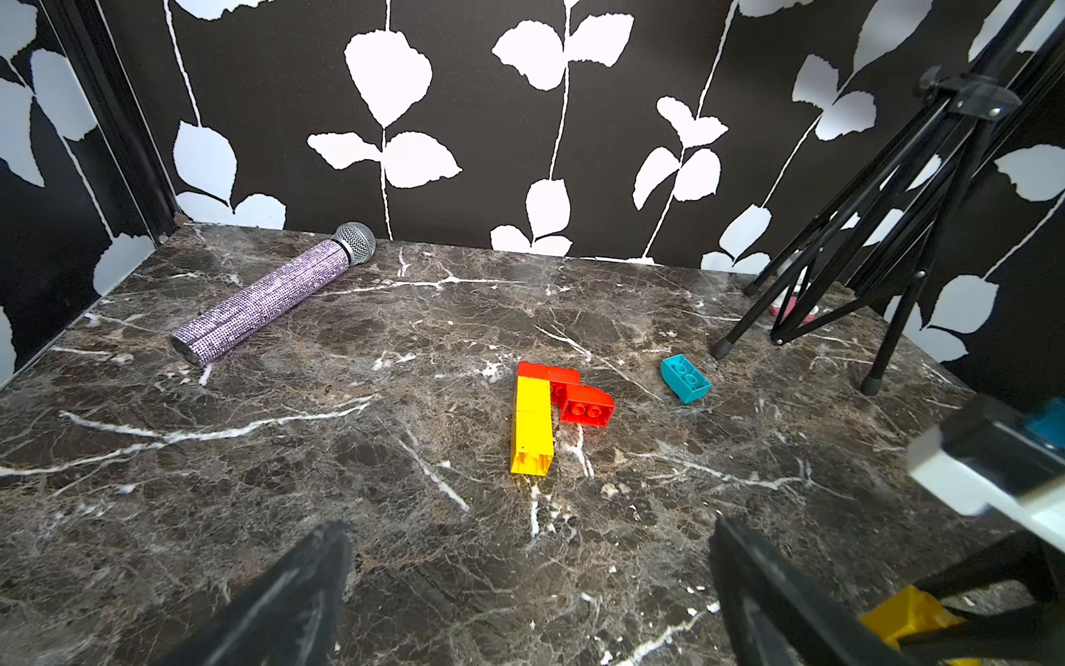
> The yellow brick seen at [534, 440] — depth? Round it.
31 centimeters
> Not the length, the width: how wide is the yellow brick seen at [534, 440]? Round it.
3 centimeters
